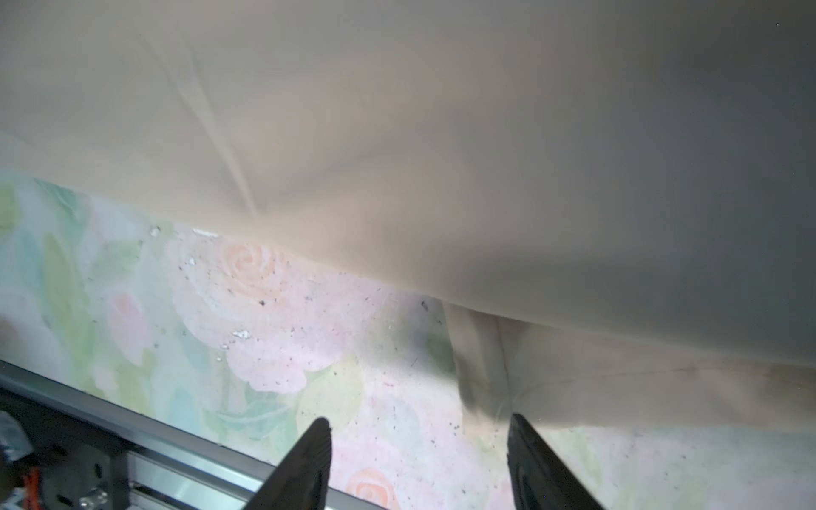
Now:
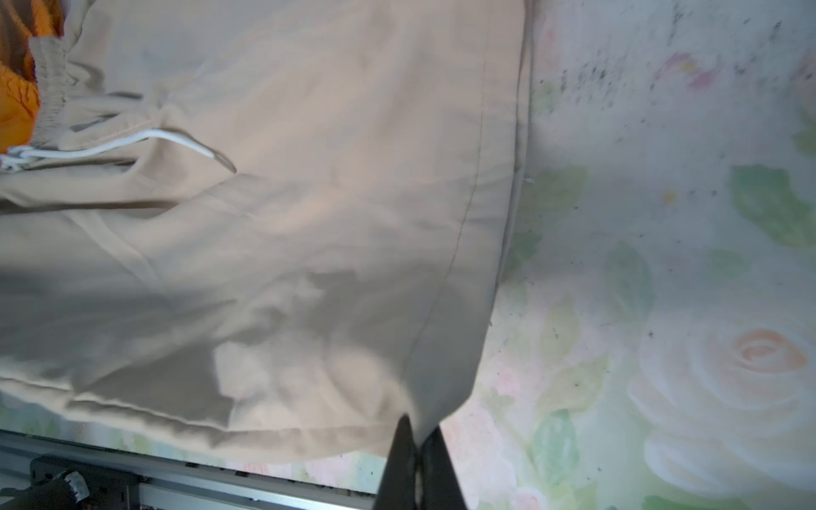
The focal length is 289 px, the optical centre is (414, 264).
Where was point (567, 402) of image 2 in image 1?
out of view
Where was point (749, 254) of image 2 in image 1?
out of view
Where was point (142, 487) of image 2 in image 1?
[132, 458]
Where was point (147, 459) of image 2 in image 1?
[140, 420]
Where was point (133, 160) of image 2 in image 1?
out of view
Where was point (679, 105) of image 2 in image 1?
out of view
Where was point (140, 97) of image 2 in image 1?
out of view
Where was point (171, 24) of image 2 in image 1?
out of view
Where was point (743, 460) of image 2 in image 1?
out of view
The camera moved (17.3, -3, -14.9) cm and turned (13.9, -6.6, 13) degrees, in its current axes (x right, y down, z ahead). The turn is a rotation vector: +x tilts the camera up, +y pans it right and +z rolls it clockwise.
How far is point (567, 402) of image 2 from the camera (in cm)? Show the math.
In image 1: out of view, so can't triangulate
Depth by eye ≈ 18.8 cm
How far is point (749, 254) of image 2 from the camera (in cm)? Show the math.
In image 1: out of view, so can't triangulate
Depth by eye ≈ 16.0 cm
